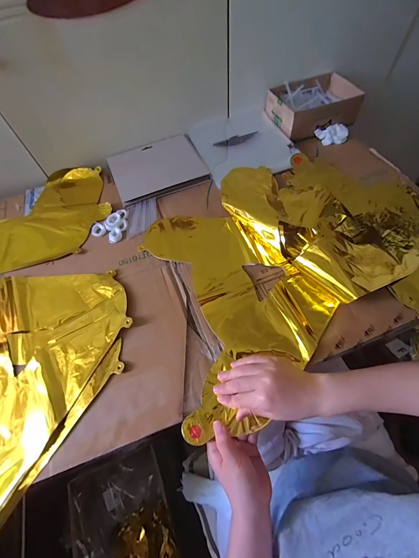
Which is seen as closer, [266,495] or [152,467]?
[266,495]

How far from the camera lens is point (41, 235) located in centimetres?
52.5

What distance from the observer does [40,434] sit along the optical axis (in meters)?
0.35

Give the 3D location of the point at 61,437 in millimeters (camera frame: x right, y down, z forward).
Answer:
(-201, 216, 353)

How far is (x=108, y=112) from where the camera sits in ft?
2.04

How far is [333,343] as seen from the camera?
0.40m

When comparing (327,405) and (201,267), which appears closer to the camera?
(327,405)

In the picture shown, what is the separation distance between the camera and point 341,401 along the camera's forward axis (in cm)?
32.4

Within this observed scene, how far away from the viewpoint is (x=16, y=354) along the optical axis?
0.40 meters

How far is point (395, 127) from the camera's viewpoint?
116.9cm

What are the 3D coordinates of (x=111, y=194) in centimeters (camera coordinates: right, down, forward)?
(-21.5, -18.5, 56.5)

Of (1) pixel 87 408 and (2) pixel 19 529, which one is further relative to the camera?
(2) pixel 19 529

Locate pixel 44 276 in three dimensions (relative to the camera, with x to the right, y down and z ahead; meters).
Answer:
(-0.301, -0.005, 0.473)

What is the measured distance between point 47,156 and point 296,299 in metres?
0.65

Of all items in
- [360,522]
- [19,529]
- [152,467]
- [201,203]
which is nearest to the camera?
[360,522]

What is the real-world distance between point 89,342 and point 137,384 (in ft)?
0.35

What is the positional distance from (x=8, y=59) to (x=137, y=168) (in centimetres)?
29.8

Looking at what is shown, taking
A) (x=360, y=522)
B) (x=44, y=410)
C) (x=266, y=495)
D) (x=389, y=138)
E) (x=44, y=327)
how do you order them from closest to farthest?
1. (x=360, y=522)
2. (x=266, y=495)
3. (x=44, y=410)
4. (x=44, y=327)
5. (x=389, y=138)

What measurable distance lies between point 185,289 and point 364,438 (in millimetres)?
423

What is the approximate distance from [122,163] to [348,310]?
590mm

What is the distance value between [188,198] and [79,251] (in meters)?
0.25

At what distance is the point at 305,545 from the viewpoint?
0.27m

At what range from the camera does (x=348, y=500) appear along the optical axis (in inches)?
11.81
